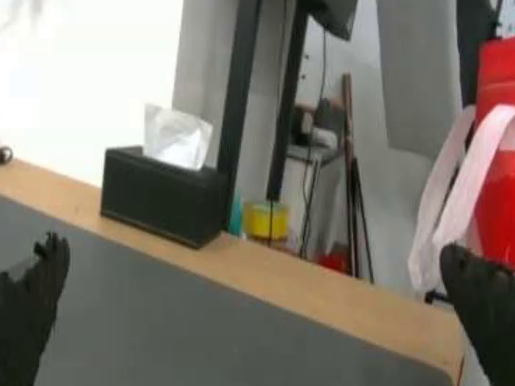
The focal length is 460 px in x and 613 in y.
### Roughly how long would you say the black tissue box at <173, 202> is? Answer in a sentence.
Along its longest axis, the black tissue box at <173, 202> measures 23.6 centimeters.

